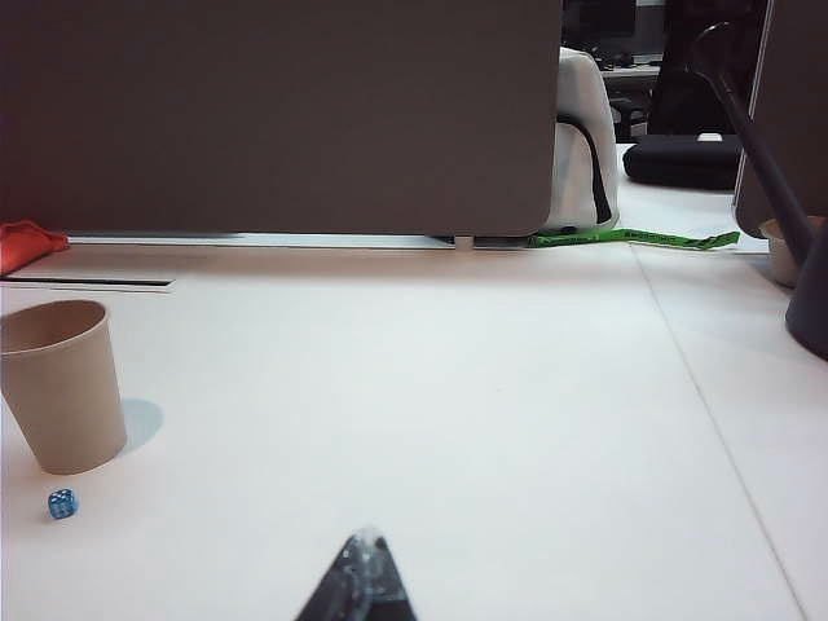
Query: What distance is the tan paper cup seen at (61, 395) from the robot's fingertips?
A. 32.2 centimeters
B. 63.8 centimeters
C. 22.8 centimeters
D. 45.3 centimeters
Result: A
